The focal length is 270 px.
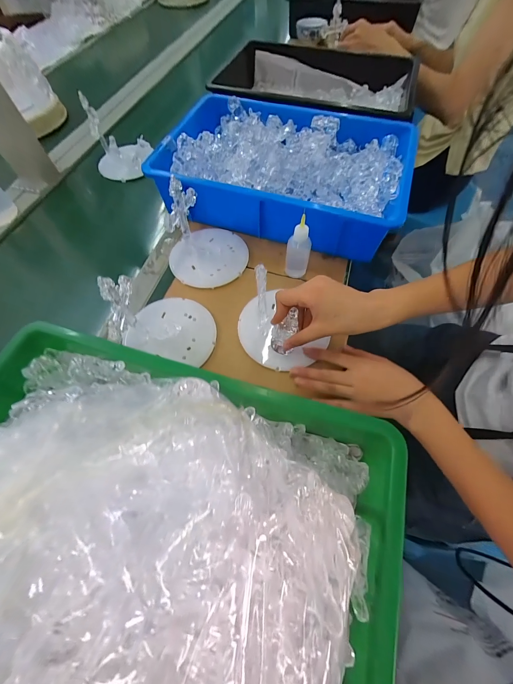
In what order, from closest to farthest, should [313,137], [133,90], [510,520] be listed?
[510,520], [313,137], [133,90]

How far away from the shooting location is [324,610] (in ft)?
0.518

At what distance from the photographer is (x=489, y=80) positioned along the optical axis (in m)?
0.607

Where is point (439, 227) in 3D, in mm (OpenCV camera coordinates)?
(604, -378, 901)

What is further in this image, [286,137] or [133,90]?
[133,90]

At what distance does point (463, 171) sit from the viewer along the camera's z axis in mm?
788

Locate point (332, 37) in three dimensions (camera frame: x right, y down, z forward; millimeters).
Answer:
(213, -853, 765)

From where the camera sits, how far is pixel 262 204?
0.412 meters

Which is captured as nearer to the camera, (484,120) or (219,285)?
(219,285)

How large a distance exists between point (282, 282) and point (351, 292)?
145 millimetres

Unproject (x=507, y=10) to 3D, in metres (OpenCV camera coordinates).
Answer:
(0.471, -0.621, 0.511)

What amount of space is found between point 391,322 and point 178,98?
1.367 meters

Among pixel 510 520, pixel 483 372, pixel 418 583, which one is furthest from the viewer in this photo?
pixel 418 583

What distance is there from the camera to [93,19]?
1.169 meters

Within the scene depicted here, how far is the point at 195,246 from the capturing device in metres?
0.461

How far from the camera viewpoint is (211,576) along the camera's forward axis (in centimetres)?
15.3

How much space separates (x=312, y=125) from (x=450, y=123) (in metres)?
0.449

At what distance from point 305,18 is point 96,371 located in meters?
1.289

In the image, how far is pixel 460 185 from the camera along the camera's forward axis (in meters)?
0.817

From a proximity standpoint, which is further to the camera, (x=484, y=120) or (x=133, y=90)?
(x=133, y=90)

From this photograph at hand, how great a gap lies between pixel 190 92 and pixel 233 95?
0.832m

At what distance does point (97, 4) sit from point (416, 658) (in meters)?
2.419

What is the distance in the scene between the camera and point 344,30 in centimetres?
71.1
